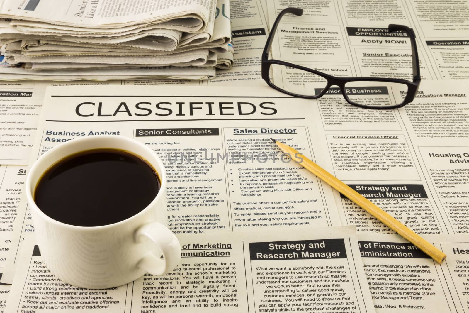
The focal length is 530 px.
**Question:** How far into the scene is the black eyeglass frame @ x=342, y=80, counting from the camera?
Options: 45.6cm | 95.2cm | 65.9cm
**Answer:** 45.6cm

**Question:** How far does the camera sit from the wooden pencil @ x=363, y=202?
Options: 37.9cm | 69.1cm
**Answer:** 37.9cm

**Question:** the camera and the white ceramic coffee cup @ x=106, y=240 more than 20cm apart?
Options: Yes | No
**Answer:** Yes

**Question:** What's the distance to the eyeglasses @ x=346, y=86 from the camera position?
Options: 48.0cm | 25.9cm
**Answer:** 48.0cm

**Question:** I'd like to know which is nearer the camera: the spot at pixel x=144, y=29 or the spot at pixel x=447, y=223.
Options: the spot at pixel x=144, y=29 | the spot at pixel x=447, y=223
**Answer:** the spot at pixel x=447, y=223

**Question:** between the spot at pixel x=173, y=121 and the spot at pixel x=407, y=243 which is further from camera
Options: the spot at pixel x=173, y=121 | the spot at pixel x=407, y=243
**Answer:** the spot at pixel x=173, y=121

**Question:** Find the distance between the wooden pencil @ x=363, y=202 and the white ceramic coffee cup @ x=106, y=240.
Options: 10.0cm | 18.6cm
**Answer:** 18.6cm

